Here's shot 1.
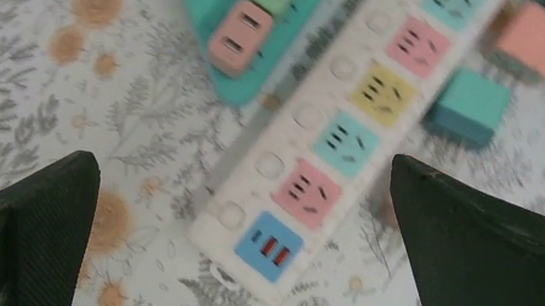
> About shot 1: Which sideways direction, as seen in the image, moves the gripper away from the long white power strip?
left
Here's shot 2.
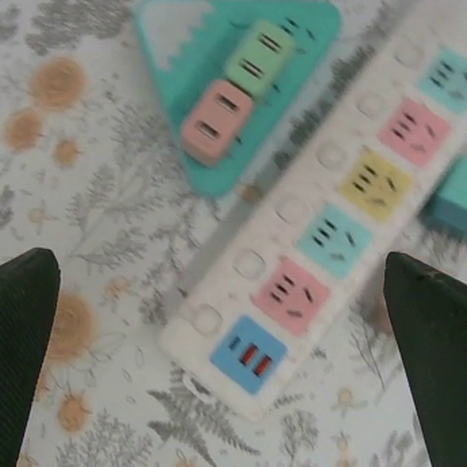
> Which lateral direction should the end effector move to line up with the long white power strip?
right
